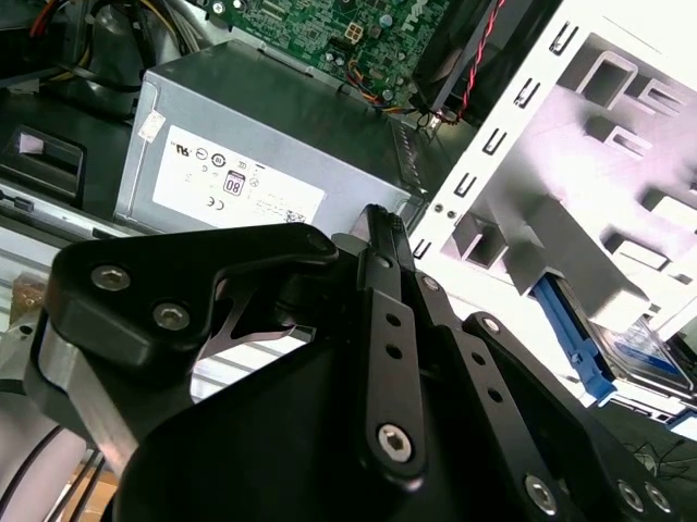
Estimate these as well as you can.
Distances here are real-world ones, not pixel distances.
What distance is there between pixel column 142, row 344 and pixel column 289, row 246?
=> 47 millimetres
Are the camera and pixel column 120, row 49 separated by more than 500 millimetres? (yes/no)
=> no
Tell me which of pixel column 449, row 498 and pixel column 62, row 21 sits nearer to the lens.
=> pixel column 449, row 498
